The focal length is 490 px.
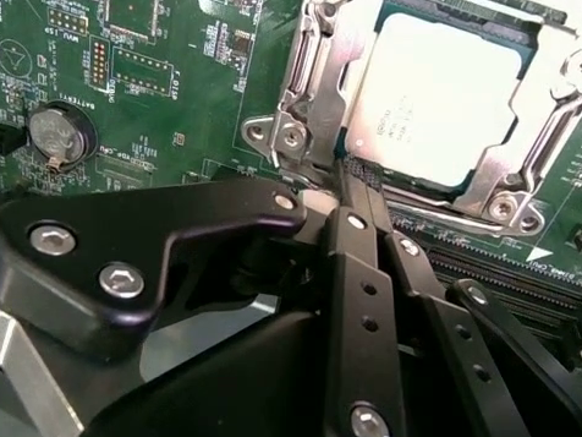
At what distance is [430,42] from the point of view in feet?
0.412

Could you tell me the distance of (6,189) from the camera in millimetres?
194

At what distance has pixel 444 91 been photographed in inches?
5.17

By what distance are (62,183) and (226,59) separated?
85mm

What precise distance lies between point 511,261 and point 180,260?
4.74 inches

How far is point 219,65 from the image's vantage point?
0.150m

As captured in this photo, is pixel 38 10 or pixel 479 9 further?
pixel 38 10

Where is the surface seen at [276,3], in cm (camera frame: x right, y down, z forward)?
(-0.4, -6.1, 13.7)

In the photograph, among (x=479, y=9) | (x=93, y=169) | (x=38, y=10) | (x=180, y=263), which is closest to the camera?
(x=180, y=263)

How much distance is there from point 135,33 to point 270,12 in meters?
0.044

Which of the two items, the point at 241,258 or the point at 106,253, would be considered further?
the point at 241,258

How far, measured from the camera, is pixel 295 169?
0.159 metres

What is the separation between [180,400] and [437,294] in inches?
2.57

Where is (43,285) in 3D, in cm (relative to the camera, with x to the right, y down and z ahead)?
(-3.4, 0.9, 6.8)

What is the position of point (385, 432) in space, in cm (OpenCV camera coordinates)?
(1.2, 2.8, 6.3)

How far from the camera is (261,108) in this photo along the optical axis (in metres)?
0.154

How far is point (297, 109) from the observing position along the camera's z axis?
5.77 inches

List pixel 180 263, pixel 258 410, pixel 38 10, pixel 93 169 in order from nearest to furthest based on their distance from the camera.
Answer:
pixel 258 410
pixel 180 263
pixel 38 10
pixel 93 169

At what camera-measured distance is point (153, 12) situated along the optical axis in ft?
0.480

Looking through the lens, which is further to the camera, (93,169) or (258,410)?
(93,169)

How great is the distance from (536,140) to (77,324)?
0.126 m

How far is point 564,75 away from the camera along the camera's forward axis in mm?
125

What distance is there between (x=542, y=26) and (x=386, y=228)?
0.214 feet
